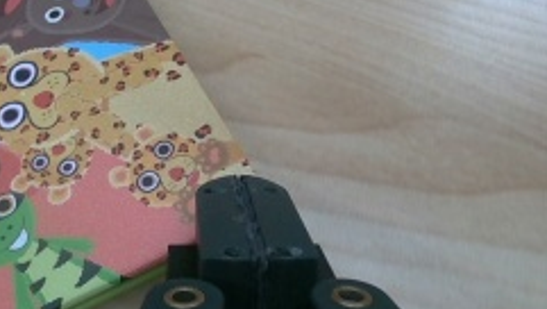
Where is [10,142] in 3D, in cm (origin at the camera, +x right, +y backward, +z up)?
(-6.0, -10.5, 0.3)

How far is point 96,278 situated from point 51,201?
0.02 meters

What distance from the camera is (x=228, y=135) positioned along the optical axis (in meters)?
0.11

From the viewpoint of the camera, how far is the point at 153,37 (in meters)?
0.14

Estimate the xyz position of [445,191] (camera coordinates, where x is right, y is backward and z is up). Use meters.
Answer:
(0.044, -0.135, -0.010)

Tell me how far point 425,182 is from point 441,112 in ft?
0.08

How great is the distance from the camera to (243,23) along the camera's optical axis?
0.17 meters

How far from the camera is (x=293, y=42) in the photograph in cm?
16.1

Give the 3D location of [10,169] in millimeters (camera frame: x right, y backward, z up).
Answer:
(-57, -100, -3)

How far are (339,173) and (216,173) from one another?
4.3 cm

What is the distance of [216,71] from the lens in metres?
0.15

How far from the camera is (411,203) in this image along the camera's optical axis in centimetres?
13.4

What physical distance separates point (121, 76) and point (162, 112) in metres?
0.02

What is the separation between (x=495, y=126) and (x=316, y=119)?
0.05 metres

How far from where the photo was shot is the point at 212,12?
168mm

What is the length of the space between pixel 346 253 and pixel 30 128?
0.08 meters

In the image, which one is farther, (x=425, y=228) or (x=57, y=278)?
(x=425, y=228)

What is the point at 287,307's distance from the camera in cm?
7.4

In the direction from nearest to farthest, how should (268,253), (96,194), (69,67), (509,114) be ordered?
(268,253), (96,194), (69,67), (509,114)

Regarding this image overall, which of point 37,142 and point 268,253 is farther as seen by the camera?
point 37,142

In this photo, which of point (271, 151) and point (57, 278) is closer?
point (57, 278)

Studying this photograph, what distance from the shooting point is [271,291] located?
7.4cm

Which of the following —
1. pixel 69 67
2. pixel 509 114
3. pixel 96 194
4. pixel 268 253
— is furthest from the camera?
pixel 509 114
